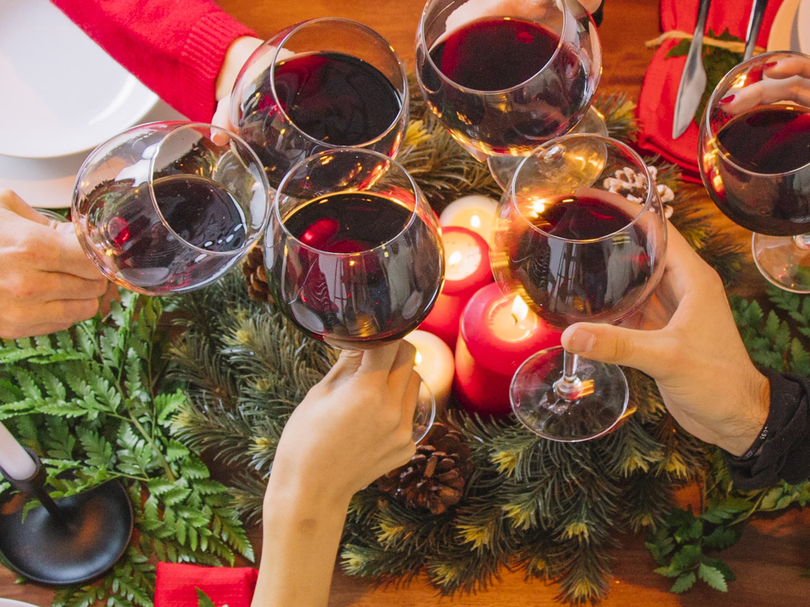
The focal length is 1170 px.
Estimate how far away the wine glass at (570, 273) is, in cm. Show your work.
Opposite edges: (576, 134), (576, 442)
Actual size ≈ 24.8 cm
Size in pixels = 442 − 134 = 308 px
Depth = focal length × actual size ÷ size in pixels = 1170 × 24.8 ÷ 308 = 94.2 cm
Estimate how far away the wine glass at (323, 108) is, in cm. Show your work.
Opposite edges: (215, 113), (408, 113)
Actual size ≈ 16.4 cm
Size in pixels = 408 − 215 = 193 px
Depth = focal length × actual size ÷ size in pixels = 1170 × 16.4 ÷ 193 = 99.4 cm
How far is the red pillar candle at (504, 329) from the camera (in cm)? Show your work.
Opposite edges: (481, 287), (548, 348)
Actual size ≈ 8.4 cm
Size in pixels = √((548 − 481)² + (348 − 287)²) = 91 px
Depth = focal length × actual size ÷ size in pixels = 1170 × 8.4 ÷ 91 = 108.0 cm
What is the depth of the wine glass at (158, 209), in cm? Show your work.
Opposite edges: (72, 208), (268, 208)
Actual size ≈ 16.8 cm
Size in pixels = 268 − 72 = 196 px
Depth = focal length × actual size ÷ size in pixels = 1170 × 16.8 ÷ 196 = 100.3 cm
